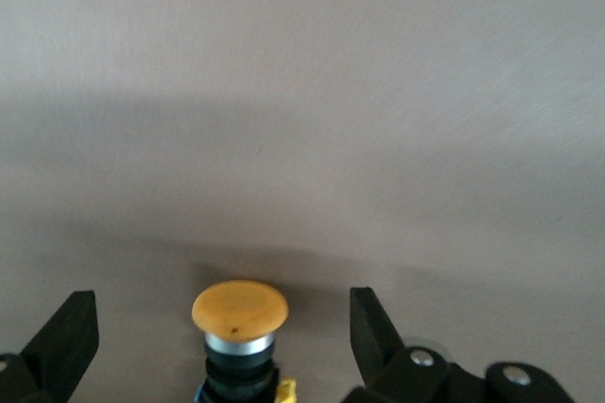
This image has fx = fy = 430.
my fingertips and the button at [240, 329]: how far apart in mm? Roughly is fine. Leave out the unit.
14
